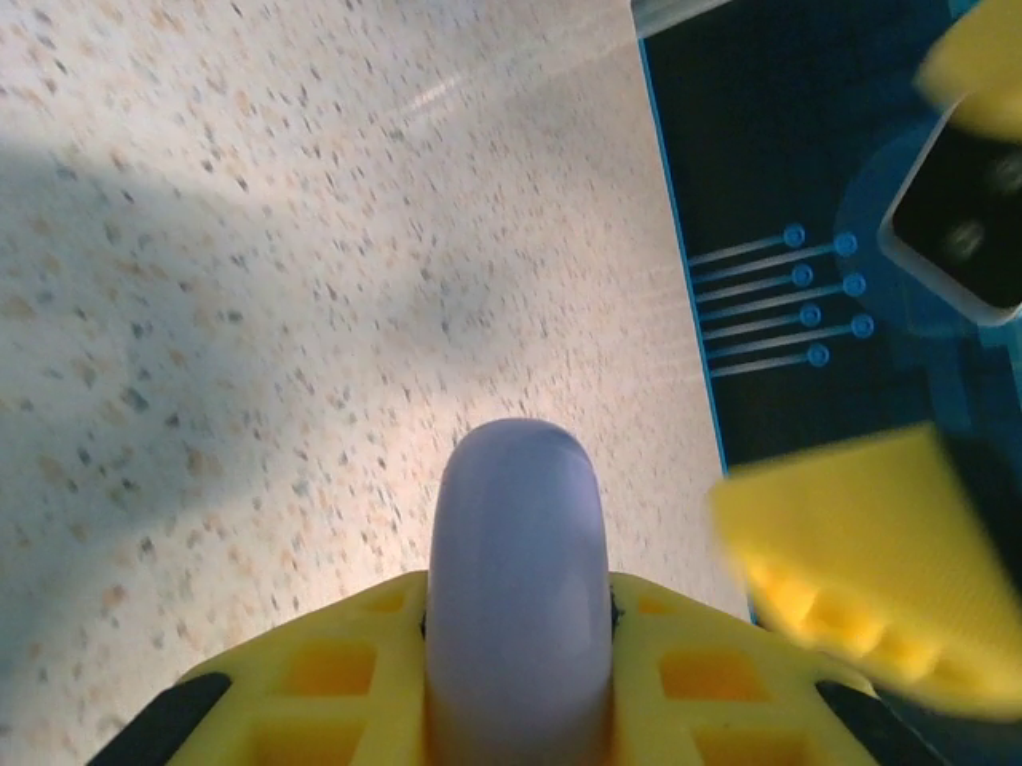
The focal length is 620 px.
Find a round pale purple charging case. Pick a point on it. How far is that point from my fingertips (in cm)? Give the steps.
Where the fingertips would meet: at (519, 610), depth ≈ 9.3 cm
Round pale purple charging case: at (514, 575), depth ≈ 6.2 cm
Forward = object depth - fingertip depth = 6.2 - 9.3 = -3.1 cm
Right of the fingertips ≈ -0.1 cm
Down from the fingertips ≈ -1.5 cm
Total distance = √(forward² + right² + down²) = √((-3.1)² + (-0.1)² + (-1.5)²) = 3.4 cm
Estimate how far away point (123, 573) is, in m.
0.101
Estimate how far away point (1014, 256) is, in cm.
14.2
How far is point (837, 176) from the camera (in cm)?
54.3
